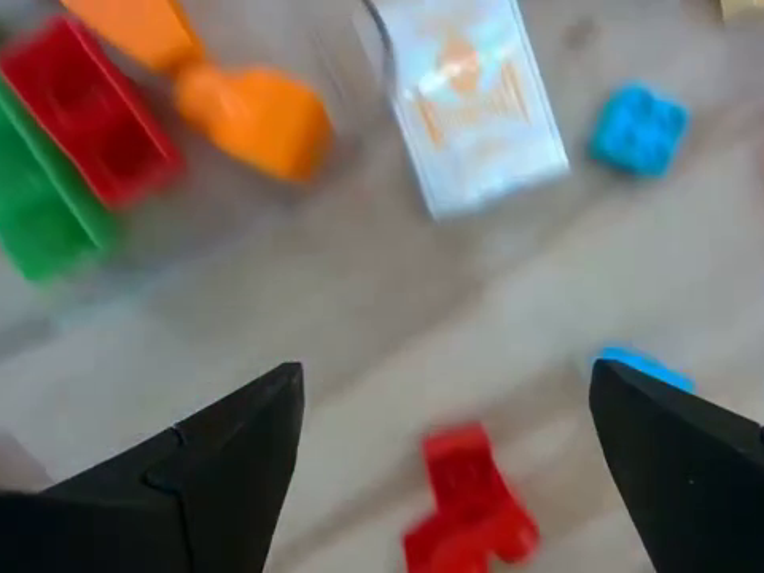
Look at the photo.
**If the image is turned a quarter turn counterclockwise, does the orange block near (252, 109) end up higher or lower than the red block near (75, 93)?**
higher

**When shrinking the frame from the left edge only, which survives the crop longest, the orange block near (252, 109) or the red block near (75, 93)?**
the orange block

